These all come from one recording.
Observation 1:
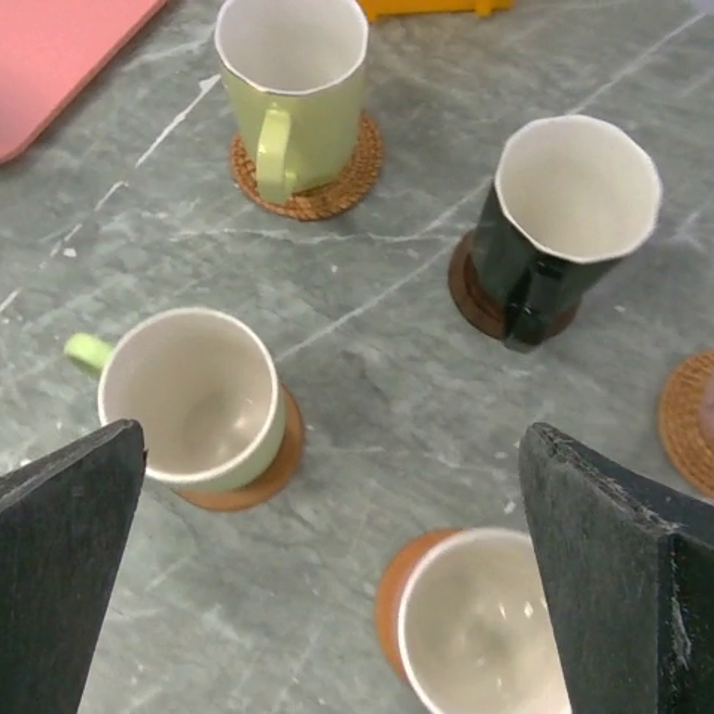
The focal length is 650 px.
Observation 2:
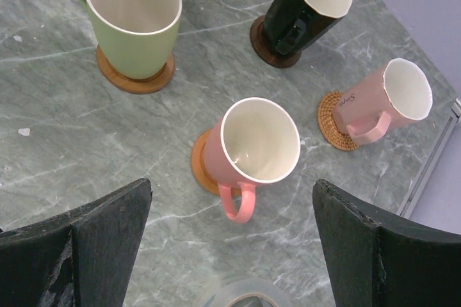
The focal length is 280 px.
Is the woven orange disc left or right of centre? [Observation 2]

Right.

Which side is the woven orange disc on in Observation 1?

Right.

